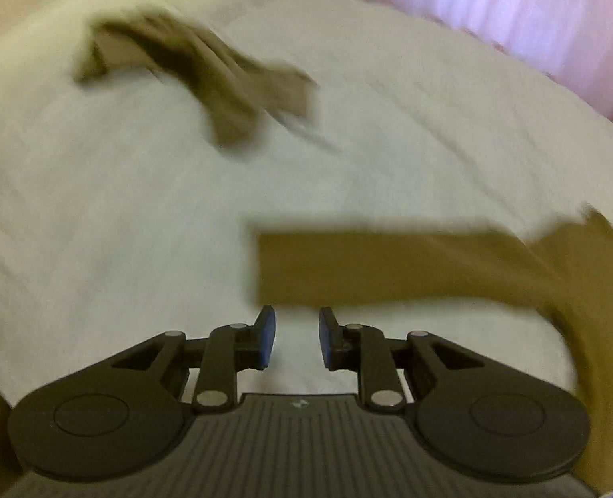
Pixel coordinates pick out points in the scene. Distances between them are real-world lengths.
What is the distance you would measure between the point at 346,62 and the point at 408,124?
8.42 inches

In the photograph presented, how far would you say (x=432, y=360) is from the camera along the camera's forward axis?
75 mm

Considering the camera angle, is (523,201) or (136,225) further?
(523,201)

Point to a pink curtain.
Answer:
(525,21)

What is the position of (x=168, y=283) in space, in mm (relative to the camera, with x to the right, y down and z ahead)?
(-128, 33, 252)

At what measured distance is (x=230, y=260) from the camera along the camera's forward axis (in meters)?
0.28

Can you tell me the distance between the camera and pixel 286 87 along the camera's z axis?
0.42m

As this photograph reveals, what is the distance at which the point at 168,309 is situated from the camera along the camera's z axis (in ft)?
0.80

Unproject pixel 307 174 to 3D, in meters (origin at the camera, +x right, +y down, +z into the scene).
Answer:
(0.002, -0.095, 0.368)

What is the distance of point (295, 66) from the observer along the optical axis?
49.0 cm

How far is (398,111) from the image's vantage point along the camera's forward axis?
476 millimetres

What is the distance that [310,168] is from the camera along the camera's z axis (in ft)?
1.23

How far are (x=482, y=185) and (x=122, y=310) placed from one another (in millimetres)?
519

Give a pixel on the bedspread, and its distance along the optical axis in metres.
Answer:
(105, 225), 0.239 metres

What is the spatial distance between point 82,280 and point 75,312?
0.03 metres

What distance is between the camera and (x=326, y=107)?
17.47 inches

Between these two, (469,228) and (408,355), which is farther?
(469,228)

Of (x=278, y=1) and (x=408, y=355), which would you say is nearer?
(x=408, y=355)

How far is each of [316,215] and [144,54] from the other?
11.80 inches
